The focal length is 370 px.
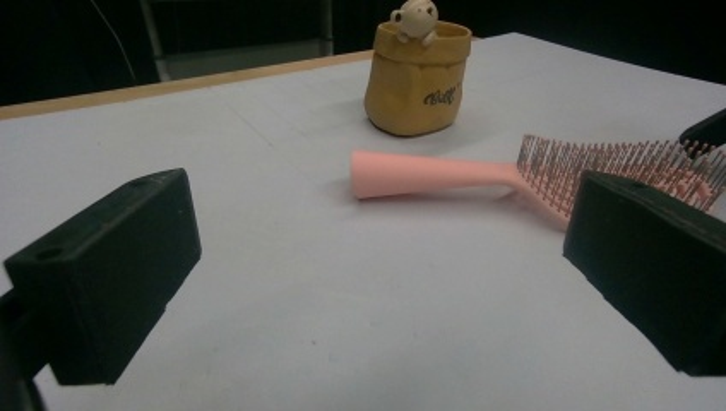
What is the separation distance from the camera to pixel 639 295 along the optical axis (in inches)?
2.75

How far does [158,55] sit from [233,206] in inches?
59.64

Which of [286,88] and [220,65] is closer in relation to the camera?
[286,88]

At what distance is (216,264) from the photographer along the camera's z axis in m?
0.19

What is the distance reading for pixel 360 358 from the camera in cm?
15.1

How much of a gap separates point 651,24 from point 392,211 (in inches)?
27.01

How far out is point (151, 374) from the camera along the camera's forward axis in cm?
14.2

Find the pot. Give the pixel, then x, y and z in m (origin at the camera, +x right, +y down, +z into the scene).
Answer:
[418, 81], at (0.042, -0.095, 0.283)

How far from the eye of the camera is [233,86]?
392 millimetres

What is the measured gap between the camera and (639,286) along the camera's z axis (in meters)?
0.07

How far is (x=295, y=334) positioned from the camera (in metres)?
0.16

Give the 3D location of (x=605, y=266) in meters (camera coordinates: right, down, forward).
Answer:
(0.051, 0.013, 0.078)

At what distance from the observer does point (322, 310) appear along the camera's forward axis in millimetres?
169

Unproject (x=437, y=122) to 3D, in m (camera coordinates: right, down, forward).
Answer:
(0.062, -0.070, 0.311)

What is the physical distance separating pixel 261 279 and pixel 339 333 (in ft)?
0.16

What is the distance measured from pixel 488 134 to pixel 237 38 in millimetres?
1593

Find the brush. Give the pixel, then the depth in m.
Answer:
(446, 173), 0.231 m

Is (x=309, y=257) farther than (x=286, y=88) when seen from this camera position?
No

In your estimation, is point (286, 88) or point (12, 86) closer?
point (286, 88)
